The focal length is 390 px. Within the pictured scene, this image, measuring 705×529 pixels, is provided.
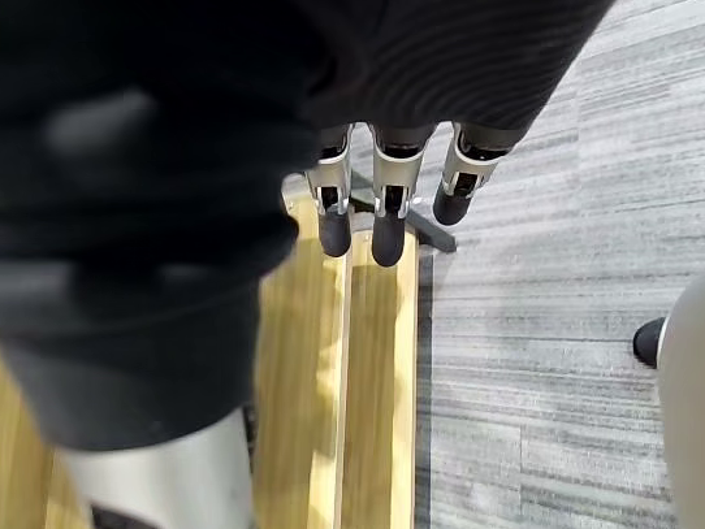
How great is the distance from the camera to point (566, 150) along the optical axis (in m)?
0.561

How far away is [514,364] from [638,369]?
0.485ft

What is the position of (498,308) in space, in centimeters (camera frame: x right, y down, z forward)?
(22.2, 6.7, 58.2)

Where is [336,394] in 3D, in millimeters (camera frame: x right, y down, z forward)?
(-16, 137, 408)

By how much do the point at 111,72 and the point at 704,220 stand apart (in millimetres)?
615

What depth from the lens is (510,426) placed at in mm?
545

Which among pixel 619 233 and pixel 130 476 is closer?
pixel 130 476

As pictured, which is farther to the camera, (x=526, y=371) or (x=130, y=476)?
(x=526, y=371)

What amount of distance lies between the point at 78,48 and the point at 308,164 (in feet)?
0.105

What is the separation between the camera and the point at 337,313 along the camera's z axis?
425mm

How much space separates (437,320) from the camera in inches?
25.12

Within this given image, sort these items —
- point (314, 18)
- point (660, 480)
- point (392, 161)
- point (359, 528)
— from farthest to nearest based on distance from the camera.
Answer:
point (359, 528), point (660, 480), point (392, 161), point (314, 18)

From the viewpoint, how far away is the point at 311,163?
0.208 feet

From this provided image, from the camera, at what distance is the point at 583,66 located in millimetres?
566

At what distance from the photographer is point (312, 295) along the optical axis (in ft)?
1.413

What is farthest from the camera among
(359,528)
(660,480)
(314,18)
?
(359,528)

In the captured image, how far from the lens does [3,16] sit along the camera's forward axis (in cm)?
3.3

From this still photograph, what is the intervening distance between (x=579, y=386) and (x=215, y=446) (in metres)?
0.567

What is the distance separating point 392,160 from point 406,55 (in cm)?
6.5

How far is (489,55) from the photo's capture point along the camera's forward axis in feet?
0.201

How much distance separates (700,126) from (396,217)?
0.547m

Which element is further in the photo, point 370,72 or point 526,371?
point 526,371

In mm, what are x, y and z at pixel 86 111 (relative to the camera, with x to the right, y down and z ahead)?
(-26, -15, 39)
